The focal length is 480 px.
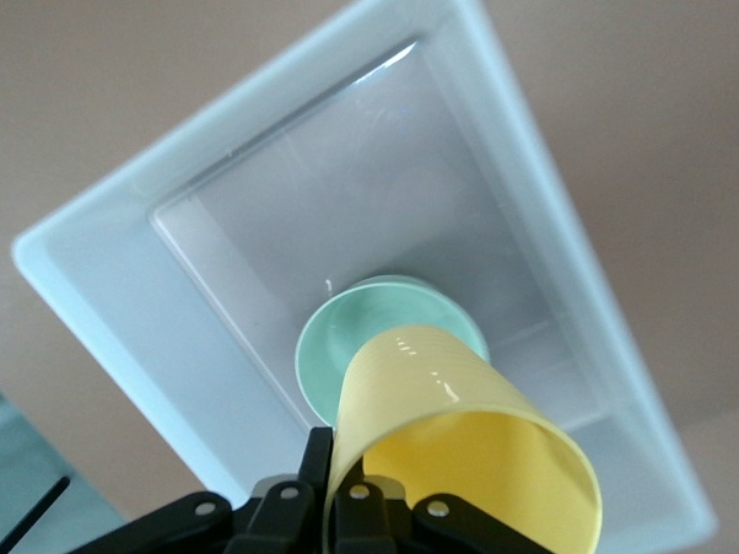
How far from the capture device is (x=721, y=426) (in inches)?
13.67

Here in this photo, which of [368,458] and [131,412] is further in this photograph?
[131,412]

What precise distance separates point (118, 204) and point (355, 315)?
6.41 inches

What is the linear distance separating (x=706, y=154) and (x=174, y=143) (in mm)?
299

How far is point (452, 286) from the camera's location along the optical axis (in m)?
0.320

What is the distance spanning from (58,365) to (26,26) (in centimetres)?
24.2

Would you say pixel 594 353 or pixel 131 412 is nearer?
pixel 594 353

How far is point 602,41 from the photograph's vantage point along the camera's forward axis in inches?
10.53

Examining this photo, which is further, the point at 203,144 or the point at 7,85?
the point at 7,85

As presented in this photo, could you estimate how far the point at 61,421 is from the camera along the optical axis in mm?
393

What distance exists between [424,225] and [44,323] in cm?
29.7

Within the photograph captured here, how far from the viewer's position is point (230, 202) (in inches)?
12.35

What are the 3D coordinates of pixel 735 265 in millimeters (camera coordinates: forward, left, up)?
(306, -237, 7)

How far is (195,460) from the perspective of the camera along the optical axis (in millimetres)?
289

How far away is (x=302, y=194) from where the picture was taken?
30.8cm

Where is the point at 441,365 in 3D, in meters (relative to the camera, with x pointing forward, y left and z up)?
(0.153, -0.023, -0.028)

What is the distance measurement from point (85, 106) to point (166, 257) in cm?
10.8

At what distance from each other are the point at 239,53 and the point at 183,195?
0.097 meters

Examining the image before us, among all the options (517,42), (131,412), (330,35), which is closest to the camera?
(330,35)

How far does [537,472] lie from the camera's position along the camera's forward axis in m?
0.161

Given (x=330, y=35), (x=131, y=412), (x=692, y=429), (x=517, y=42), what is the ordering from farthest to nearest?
(x=131, y=412)
(x=692, y=429)
(x=517, y=42)
(x=330, y=35)

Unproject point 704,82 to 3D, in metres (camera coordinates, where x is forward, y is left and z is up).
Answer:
(0.271, -0.191, 0.111)

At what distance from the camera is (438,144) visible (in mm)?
289
